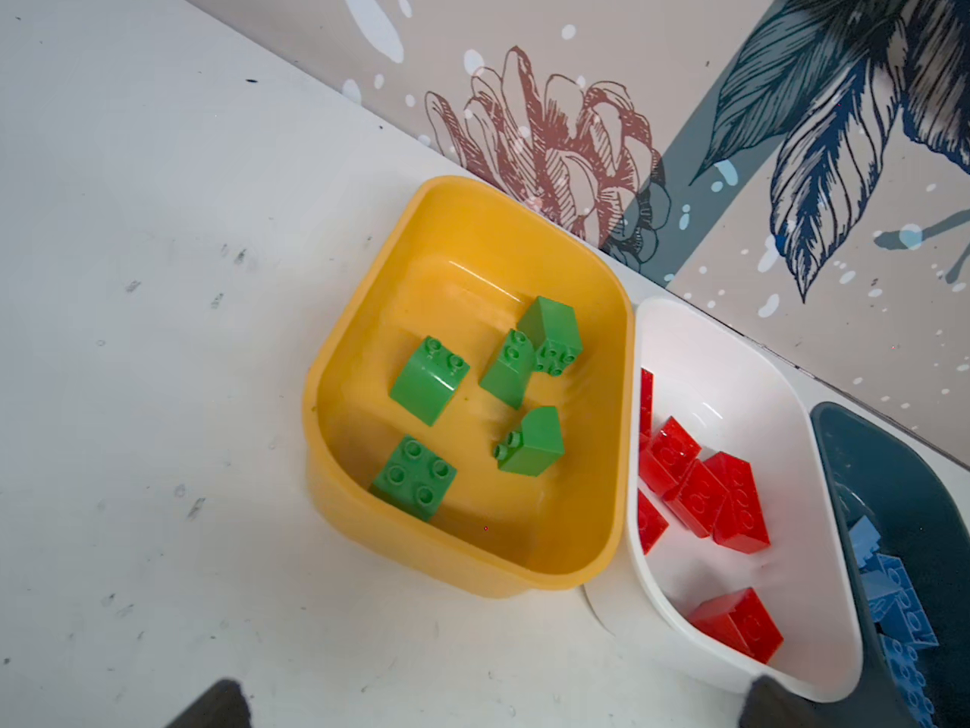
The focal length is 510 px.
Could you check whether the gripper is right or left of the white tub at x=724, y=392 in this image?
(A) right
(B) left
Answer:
B
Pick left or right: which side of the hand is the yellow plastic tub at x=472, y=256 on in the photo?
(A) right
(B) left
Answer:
B
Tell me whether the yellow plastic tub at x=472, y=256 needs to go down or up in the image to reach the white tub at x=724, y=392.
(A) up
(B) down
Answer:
B
